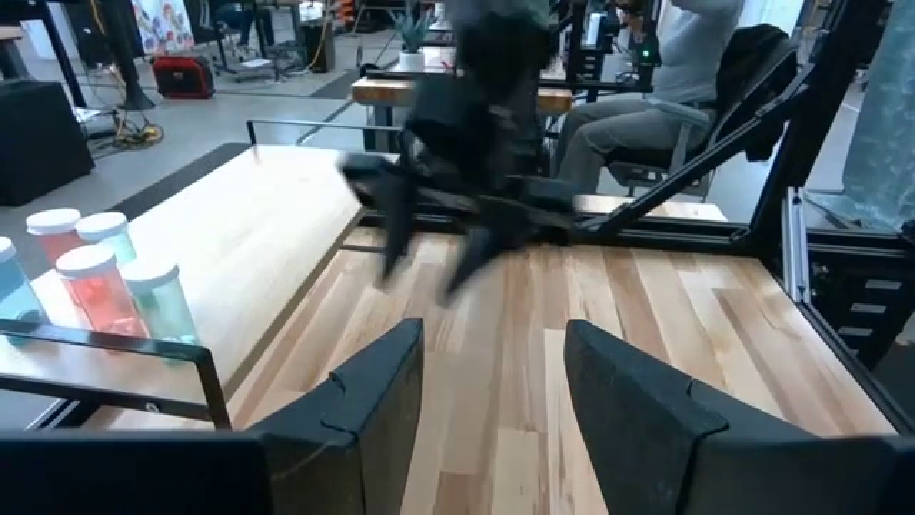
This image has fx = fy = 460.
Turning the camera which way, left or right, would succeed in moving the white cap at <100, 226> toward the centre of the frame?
Left.
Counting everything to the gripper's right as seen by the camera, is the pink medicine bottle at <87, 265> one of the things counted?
No.
